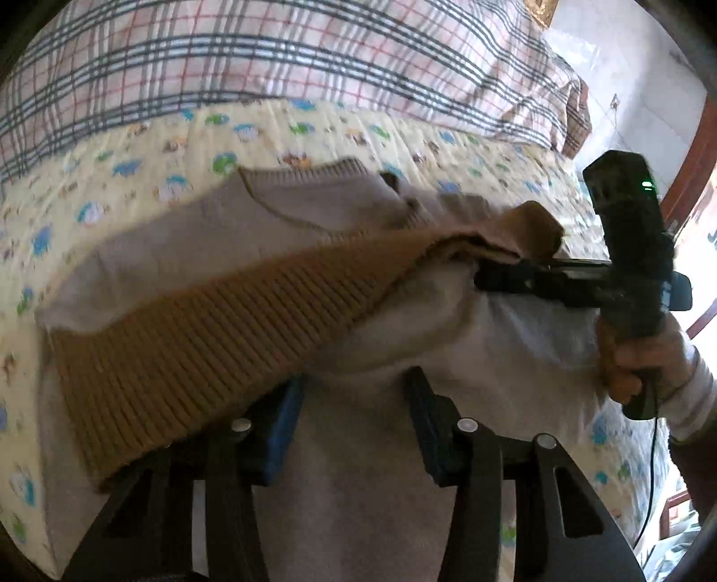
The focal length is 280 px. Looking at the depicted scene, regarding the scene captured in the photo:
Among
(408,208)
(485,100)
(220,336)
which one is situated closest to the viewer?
(220,336)

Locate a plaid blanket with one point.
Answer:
[269, 49]

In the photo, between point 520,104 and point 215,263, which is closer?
point 215,263

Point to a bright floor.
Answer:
(637, 90)

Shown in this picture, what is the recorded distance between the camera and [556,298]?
0.133 metres

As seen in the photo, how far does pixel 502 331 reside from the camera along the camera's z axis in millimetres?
164

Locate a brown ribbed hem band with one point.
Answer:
[215, 340]

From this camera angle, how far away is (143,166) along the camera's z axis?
0.174m

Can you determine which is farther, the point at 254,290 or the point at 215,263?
the point at 215,263

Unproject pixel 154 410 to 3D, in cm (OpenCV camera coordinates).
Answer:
(-6.3, 3.5, 6.6)

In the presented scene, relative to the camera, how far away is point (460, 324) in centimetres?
15.8

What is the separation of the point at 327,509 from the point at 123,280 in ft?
0.557

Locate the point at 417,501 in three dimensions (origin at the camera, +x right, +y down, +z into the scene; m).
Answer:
(0.032, 0.099, 0.107)

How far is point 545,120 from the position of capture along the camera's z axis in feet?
1.386

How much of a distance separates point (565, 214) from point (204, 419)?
0.552 metres

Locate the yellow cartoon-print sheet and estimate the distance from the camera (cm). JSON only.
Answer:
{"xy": [148, 157], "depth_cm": 17.9}

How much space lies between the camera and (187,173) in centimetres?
18.4

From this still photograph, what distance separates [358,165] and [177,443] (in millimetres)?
229

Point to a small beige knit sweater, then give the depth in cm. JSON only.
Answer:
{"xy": [287, 233], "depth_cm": 18.1}

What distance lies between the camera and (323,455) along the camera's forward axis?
0.373 feet

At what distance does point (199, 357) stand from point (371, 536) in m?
0.109

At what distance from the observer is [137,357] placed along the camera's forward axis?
0.247 feet
